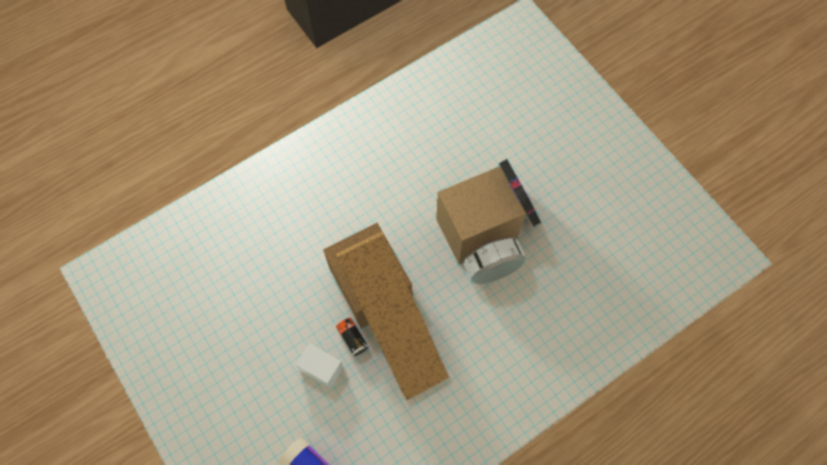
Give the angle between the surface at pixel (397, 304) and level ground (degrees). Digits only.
36
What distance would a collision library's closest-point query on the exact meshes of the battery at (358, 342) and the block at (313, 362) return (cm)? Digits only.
1.9
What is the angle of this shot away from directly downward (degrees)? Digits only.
22
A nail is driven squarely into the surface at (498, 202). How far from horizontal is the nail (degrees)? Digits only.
90
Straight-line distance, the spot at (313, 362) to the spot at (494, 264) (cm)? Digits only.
28.3
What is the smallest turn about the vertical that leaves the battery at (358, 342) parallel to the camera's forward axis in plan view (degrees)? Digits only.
31
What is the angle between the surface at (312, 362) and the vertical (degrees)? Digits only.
89
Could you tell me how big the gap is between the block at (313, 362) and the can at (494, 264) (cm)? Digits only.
21.5
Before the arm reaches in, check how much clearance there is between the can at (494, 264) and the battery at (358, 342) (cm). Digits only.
17.2
